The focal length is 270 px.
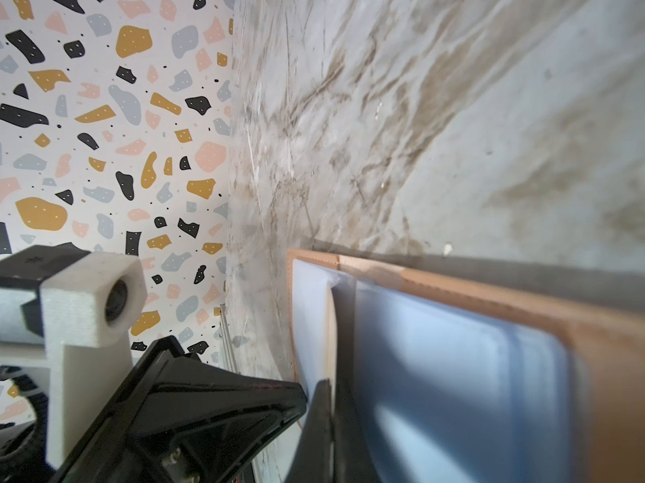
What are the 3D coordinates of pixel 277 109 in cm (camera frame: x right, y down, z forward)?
(-3.6, -10.3, 22.7)

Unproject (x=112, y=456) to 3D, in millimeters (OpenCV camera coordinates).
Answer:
(-87, 84, 117)

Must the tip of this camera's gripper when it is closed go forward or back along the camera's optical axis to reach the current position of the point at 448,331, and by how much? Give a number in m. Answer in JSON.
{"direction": "back", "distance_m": 0.026}

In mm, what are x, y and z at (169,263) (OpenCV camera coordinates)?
(-321, 43, 587)

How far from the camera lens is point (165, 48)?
0.501m

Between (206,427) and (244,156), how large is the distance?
0.308m

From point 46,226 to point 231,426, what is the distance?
0.568 metres

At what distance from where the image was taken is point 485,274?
0.213 ft

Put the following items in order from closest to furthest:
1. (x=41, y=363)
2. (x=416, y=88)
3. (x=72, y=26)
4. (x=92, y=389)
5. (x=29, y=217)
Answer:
(x=416, y=88) → (x=41, y=363) → (x=92, y=389) → (x=72, y=26) → (x=29, y=217)

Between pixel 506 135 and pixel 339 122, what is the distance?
3.32 inches

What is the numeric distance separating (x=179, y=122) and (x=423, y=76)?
570 millimetres

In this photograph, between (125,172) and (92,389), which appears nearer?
(92,389)

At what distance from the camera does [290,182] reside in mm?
198

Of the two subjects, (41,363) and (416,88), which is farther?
(41,363)

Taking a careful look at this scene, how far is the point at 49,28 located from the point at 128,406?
23.47 inches

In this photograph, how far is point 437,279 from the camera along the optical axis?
76mm

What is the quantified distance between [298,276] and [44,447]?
0.465ft

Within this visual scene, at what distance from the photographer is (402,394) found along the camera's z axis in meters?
0.084

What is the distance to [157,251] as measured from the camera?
1.882ft

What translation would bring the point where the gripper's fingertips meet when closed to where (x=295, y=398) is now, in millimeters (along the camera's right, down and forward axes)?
(-18, 27, 49)

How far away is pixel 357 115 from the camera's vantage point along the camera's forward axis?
4.62 inches

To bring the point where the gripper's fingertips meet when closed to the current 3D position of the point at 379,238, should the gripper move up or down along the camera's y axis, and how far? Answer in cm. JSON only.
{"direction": "up", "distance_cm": 5.1}

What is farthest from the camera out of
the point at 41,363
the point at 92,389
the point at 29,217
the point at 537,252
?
the point at 29,217

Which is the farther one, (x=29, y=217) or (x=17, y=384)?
(x=29, y=217)

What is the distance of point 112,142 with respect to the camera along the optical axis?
50.5cm

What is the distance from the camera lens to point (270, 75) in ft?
0.812

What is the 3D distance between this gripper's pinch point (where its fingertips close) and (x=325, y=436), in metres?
0.027
